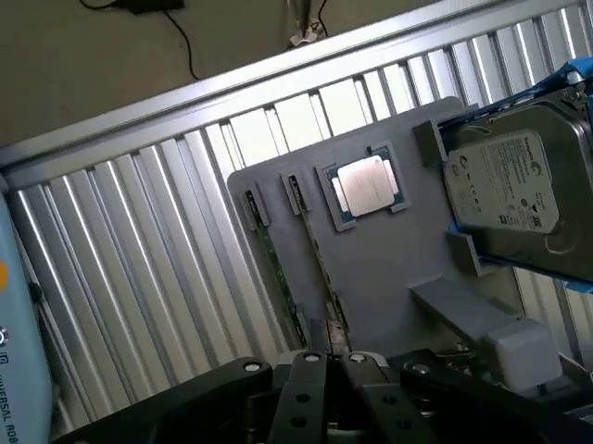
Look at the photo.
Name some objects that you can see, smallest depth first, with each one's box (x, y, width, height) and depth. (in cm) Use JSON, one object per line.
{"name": "silver hard drive", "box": [442, 82, 151, 199], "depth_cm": 21.1}
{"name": "gray plastic tray", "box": [228, 98, 294, 258], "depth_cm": 31.2}

